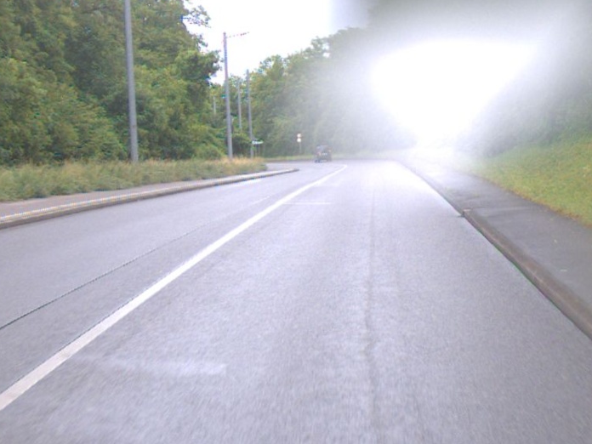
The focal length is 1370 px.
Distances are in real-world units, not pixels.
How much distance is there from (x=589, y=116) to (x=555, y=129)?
2999mm

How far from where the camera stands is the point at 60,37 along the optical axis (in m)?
66.4

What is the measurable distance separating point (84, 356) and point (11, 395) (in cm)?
134

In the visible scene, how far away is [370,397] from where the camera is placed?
795cm

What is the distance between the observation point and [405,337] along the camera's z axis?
1023 centimetres

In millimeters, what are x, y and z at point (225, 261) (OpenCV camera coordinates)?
(-822, 435, 16108)

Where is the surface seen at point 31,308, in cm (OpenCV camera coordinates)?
(-223, 69, 1172)

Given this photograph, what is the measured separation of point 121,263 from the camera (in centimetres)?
1604

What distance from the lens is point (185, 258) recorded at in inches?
661

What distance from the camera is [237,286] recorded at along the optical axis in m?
13.5

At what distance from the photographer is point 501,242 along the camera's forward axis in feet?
57.5

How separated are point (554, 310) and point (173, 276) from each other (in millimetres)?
4538

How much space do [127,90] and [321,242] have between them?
5096cm

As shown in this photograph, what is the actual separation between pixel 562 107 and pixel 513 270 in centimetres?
3534

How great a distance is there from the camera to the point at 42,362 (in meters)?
9.12

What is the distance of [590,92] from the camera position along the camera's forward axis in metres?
45.2

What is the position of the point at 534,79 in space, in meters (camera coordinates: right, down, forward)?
(9.20, -5.22, 52.52)
